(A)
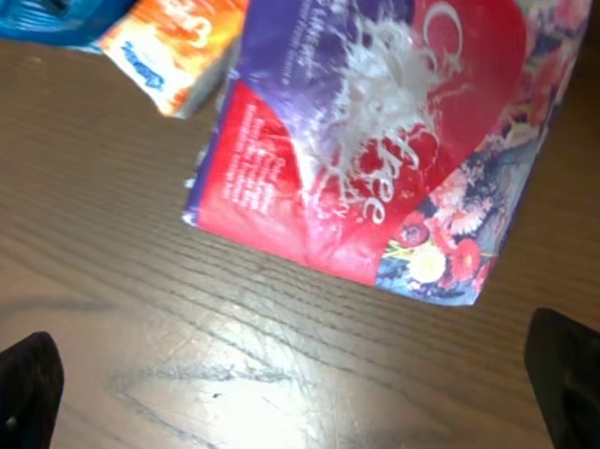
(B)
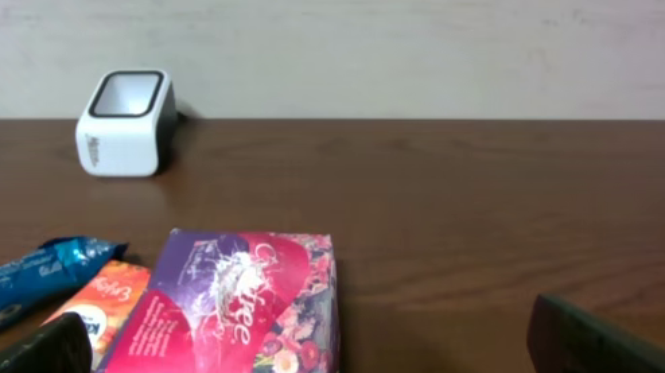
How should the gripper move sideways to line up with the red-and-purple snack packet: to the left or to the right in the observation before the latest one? right
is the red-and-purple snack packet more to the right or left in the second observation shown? left
